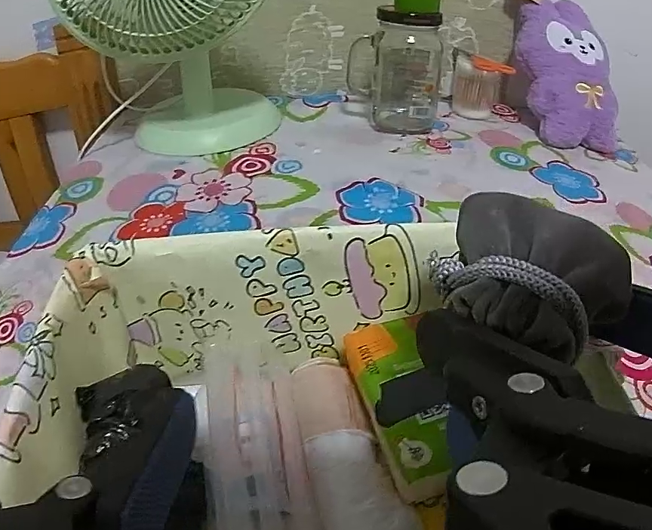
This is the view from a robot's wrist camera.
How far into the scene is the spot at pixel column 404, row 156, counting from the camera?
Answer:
18.2 inches
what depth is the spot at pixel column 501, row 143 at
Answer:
19.7 inches
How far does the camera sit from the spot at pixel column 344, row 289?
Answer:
7.8 inches
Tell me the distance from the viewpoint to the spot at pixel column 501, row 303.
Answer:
4.1 inches
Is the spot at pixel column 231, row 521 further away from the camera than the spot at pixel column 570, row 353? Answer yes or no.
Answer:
yes
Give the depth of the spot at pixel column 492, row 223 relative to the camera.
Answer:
5.0 inches
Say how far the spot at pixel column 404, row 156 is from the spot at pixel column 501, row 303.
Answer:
14.9 inches
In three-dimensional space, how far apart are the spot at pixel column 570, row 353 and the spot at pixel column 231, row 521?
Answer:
4.9 inches
